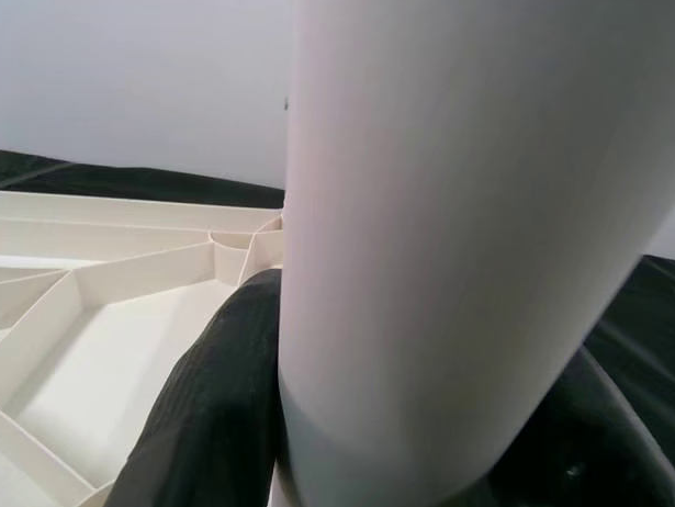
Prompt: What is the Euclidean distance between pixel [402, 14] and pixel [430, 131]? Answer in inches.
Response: about 0.5 inches

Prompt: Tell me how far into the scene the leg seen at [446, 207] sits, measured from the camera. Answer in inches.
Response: about 2.1 inches

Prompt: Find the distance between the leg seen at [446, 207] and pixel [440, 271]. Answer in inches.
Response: about 0.3 inches

